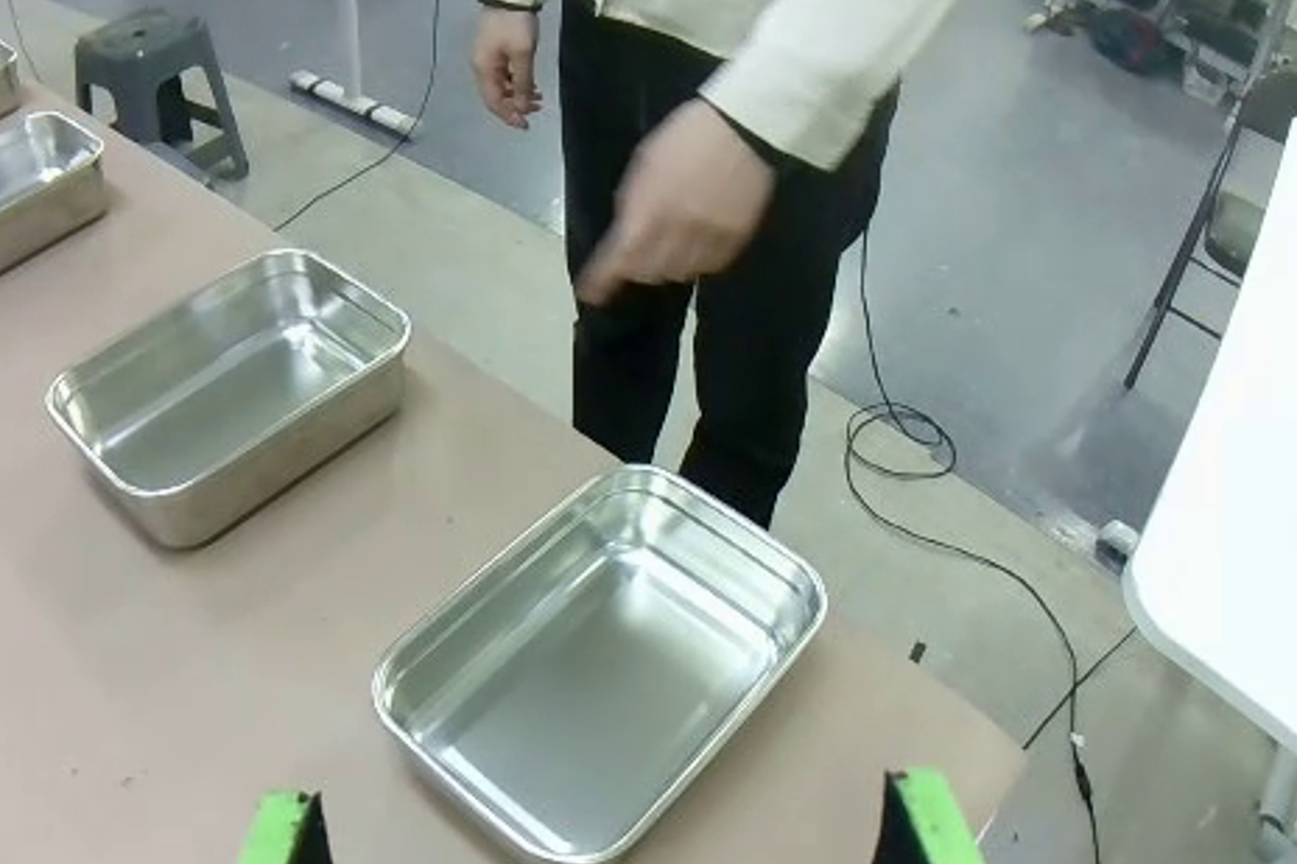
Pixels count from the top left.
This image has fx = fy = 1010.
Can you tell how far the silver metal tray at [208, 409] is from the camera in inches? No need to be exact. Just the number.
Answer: 22
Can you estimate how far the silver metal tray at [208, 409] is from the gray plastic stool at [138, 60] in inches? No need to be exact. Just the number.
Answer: 69
